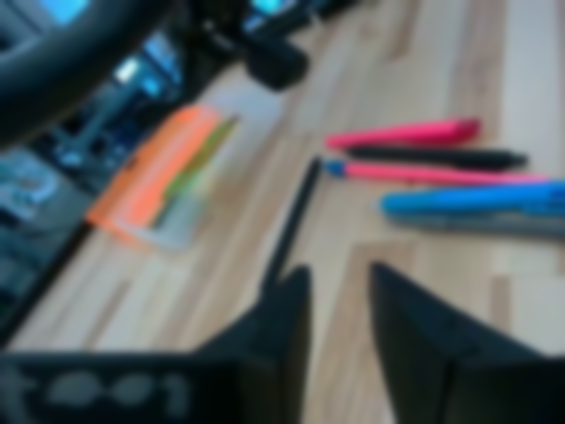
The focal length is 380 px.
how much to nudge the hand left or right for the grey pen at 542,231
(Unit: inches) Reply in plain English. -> It's 4.1 inches right.
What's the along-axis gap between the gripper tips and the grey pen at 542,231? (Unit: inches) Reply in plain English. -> I'd say 3.0 inches.
